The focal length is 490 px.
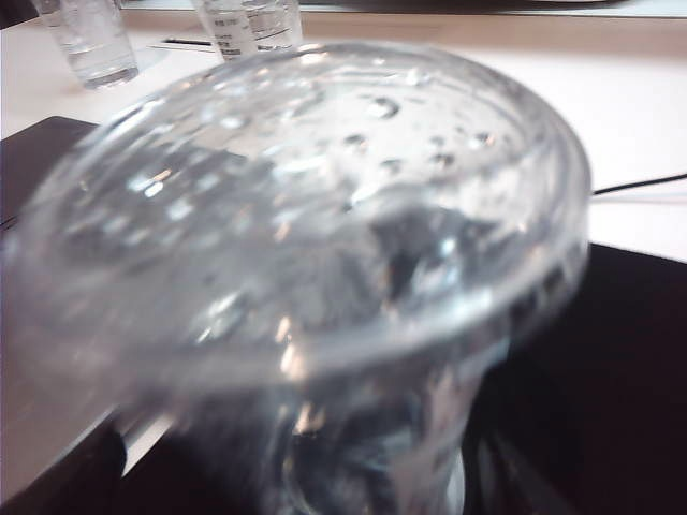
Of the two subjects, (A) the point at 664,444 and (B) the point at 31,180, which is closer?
(A) the point at 664,444

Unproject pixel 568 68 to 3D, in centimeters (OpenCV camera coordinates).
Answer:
(17.5, -15.0, 39.3)

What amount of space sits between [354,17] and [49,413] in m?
0.559

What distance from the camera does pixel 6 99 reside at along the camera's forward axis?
578 millimetres

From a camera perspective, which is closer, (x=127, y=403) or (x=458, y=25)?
(x=127, y=403)

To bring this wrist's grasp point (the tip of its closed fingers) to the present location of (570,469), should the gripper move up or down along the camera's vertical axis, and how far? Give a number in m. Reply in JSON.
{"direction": "down", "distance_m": 0.030}

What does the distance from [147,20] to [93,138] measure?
507 millimetres

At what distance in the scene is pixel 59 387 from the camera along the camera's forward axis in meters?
0.197

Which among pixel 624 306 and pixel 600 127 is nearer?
pixel 624 306

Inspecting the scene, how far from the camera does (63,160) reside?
0.360m

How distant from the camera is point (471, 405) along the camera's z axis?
0.177 m

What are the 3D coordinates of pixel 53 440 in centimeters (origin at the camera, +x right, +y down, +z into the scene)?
(-10.7, 6.7, 17.7)

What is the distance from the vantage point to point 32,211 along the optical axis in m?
0.309

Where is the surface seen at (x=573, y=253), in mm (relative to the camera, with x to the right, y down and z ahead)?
(104, -1, 228)

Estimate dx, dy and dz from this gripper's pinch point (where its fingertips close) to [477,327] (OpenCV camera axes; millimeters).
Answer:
(62, -7, 109)

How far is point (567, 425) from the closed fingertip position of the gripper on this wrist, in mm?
109

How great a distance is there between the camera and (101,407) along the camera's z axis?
0.615 ft

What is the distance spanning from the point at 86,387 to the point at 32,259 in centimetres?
11.4

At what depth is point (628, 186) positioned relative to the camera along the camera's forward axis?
262mm

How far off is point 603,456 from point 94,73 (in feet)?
1.903

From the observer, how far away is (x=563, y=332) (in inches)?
7.64

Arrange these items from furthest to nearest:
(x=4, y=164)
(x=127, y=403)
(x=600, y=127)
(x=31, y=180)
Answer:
1. (x=4, y=164)
2. (x=31, y=180)
3. (x=600, y=127)
4. (x=127, y=403)

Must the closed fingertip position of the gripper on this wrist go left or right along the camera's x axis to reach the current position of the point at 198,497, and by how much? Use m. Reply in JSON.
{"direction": "left", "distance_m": 0.043}

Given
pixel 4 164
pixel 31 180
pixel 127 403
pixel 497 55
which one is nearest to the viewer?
pixel 127 403

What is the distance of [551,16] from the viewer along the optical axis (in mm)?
493

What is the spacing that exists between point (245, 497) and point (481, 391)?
90 millimetres

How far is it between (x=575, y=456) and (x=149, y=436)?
152 mm
